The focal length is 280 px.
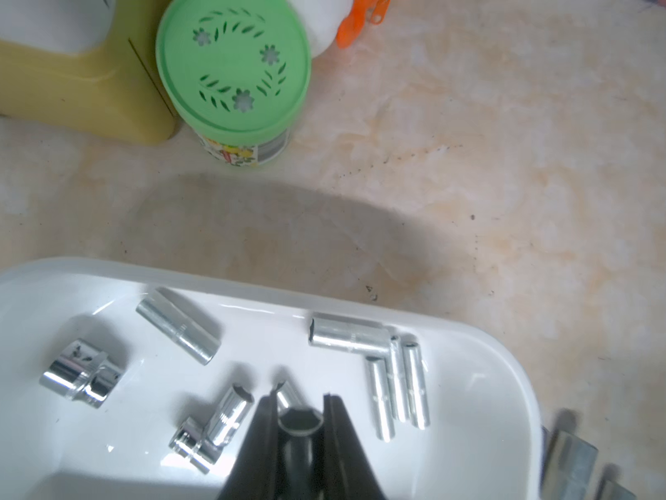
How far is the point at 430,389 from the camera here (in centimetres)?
18.7

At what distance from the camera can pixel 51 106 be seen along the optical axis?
120 mm

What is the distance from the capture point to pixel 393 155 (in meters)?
0.194

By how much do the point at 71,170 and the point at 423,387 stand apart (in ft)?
0.795

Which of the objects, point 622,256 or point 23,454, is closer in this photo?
point 23,454

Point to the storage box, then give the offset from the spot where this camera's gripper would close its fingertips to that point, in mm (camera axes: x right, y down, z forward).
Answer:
(48,274), offset (-94, -43, -3)

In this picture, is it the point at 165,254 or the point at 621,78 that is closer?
the point at 165,254

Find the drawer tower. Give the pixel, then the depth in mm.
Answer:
[48, 85], 104 mm

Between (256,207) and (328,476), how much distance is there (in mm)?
139

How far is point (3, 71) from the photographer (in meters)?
0.098

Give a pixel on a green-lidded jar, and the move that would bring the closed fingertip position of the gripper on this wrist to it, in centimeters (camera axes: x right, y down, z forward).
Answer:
(234, 64), offset (-3.5, -12.7, 2.6)

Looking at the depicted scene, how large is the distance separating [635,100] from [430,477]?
312mm

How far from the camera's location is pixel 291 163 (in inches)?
6.95

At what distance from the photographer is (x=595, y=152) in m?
0.235

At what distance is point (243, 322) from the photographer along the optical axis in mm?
161

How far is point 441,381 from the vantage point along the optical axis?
7.20 inches

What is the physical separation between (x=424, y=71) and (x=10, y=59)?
21.9 centimetres

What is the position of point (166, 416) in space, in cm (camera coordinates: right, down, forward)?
(-9.5, 8.8, 15.0)

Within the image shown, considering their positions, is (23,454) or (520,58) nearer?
(23,454)

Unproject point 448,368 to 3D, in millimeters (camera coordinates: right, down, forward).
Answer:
(69, 67, 176)

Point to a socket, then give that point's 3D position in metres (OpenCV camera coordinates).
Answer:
(301,424), at (-0.008, 0.041, 0.069)
